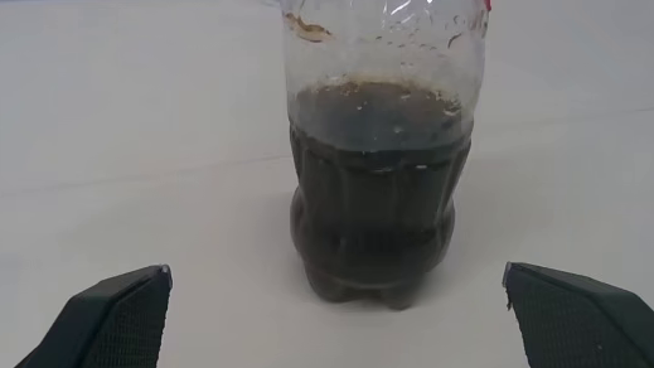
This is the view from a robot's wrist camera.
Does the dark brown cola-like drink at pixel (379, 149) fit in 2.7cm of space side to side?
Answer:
No.
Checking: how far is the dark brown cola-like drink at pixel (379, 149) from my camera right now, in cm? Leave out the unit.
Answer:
15.6
